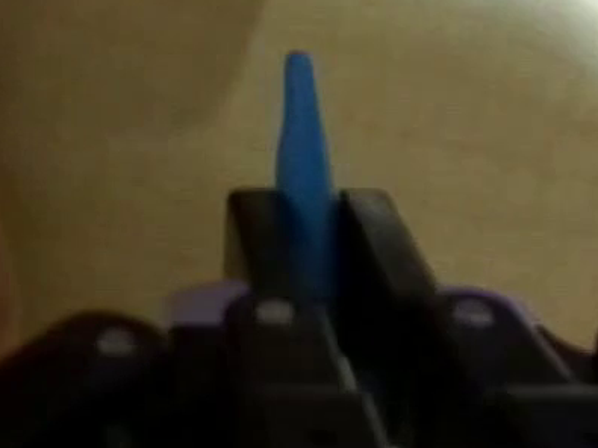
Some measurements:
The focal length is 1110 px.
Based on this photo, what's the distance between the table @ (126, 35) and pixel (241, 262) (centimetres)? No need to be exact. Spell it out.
Ten centimetres.
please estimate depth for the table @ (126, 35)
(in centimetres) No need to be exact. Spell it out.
Twenty-four centimetres.
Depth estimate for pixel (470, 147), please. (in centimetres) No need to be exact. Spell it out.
Twenty-five centimetres.
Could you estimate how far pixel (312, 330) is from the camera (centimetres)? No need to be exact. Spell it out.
Thirteen centimetres.
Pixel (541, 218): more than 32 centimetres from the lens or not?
No.
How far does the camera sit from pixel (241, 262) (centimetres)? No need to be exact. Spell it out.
Fifteen centimetres.
